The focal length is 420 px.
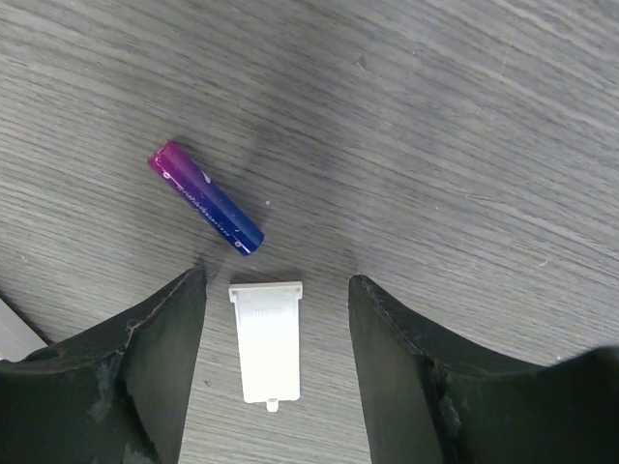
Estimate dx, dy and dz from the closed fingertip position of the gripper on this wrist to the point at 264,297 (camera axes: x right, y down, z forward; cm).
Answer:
(-0.4, 0.7, 0.5)

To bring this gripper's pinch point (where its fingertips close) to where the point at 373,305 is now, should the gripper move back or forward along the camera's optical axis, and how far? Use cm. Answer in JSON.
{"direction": "back", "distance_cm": 4.0}

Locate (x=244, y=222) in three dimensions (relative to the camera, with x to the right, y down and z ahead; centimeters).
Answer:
(-2.1, -0.3, 13.3)

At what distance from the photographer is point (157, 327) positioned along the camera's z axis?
0.09 metres

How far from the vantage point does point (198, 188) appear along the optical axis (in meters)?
0.12

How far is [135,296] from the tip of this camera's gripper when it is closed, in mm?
52

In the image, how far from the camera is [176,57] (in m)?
0.12

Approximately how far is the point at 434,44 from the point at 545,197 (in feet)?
0.22

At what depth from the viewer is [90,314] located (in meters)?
0.15

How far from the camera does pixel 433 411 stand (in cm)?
6.7

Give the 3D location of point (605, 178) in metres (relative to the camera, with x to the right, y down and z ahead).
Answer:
(0.101, -0.018, 0.148)

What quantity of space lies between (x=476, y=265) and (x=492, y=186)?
3.2 cm

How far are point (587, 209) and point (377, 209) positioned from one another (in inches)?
2.99

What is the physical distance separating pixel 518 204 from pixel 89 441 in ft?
0.47

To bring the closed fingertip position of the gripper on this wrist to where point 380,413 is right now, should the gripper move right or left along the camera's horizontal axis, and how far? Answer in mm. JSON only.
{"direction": "right", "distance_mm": 29}

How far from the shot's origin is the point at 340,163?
136mm

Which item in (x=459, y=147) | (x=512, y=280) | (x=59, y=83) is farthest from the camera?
(x=512, y=280)

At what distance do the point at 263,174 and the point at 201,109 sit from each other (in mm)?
27

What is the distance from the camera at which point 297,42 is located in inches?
4.62

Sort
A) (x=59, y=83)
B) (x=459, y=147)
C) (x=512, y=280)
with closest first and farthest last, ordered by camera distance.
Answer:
(x=59, y=83) < (x=459, y=147) < (x=512, y=280)

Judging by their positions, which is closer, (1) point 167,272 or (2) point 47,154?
(2) point 47,154

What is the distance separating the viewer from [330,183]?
138mm

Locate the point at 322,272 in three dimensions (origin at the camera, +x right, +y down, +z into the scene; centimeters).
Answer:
(0.4, 1.5, 15.4)

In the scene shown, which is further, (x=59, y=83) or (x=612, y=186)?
(x=612, y=186)

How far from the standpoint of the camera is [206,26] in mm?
113

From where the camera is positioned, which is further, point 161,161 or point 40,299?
point 40,299

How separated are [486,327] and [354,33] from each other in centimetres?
12.5
